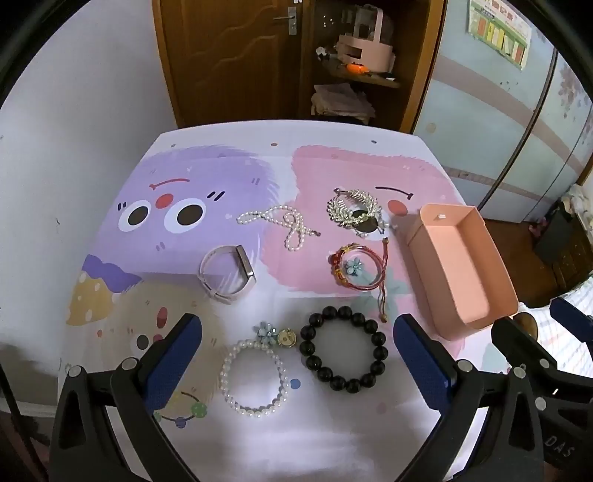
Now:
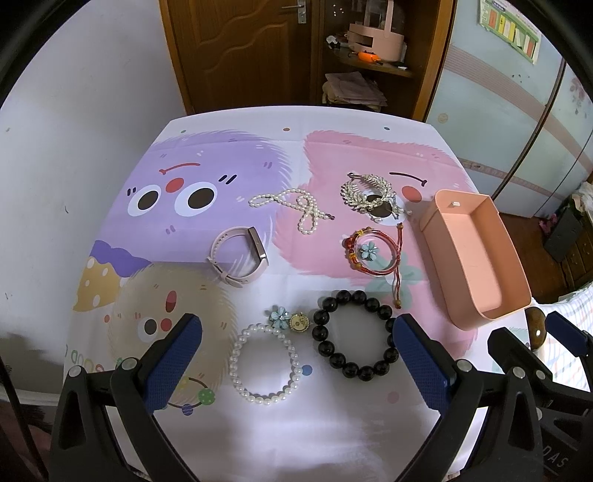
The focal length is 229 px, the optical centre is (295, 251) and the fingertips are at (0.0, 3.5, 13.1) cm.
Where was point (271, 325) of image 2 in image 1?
[259, 341]
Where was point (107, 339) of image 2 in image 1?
[101, 353]
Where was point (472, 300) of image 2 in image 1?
[457, 312]
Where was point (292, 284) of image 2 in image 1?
[279, 300]
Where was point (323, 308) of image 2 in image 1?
[310, 324]
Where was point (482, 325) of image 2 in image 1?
[469, 335]
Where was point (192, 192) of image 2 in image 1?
[181, 209]
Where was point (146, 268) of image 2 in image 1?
[137, 284]
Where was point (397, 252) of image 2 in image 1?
[382, 267]
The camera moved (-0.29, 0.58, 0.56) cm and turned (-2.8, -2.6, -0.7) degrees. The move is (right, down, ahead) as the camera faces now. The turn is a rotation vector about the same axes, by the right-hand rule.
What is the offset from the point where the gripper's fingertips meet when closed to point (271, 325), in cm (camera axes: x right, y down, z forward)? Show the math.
In image 1: (259, 341)
Lens distortion: small
Corrected for the turn = (259, 341) rotated by (2.8, 2.6, 0.7) degrees = (269, 327)
Shift in x = 269 - 271 = -2 px, too small to triangulate
Depth ≈ 19.2 cm
Right of the camera ≈ -2.1 cm
Down from the camera ≈ 6.5 cm
From the fingertips = (right, down, depth) - fingertips = (-2.1, 6.5, 19.2) - (0.0, 3.5, 13.1) = (-2.1, 3.0, 6.1) cm
Would closing now pinch that exact spot? no
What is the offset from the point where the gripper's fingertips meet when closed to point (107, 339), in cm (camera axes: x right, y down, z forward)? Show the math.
In image 1: (101, 353)
Lens distortion: too large to triangulate
Depth ≈ 17.0 cm
Right of the camera ≈ -20.2 cm
Down from the camera ≈ 9.5 cm
From the fingertips = (right, down, depth) - fingertips = (-20.2, 9.5, 17.0) - (0.0, 3.5, 13.1) = (-20.2, 6.0, 3.9) cm
Would closing now pinch that exact spot? no
